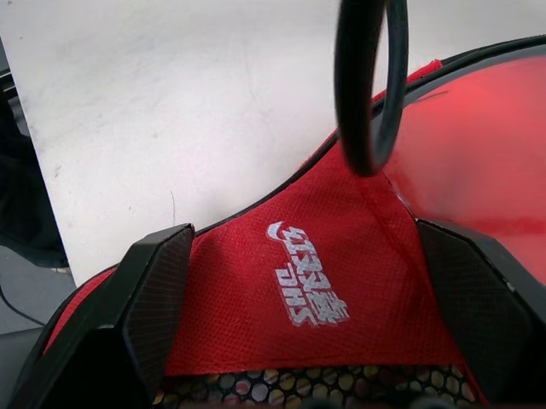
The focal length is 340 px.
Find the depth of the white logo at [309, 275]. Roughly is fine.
9 cm

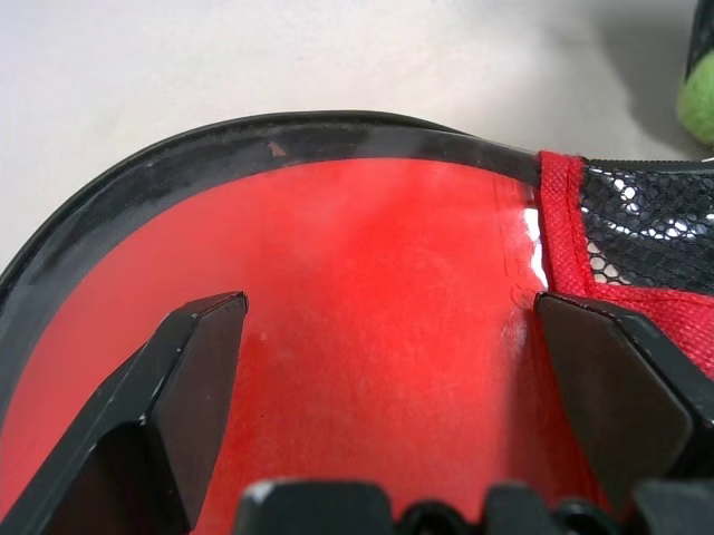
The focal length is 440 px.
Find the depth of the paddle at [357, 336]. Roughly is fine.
11 cm

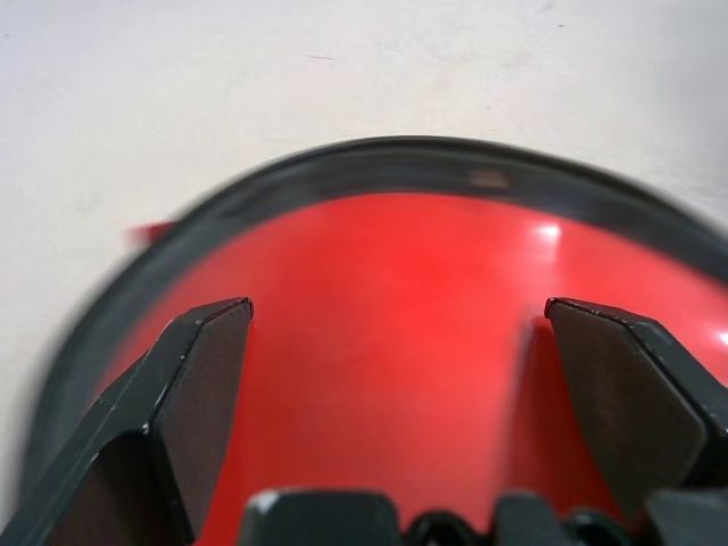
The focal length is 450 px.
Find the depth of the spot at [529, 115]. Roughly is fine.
20 cm

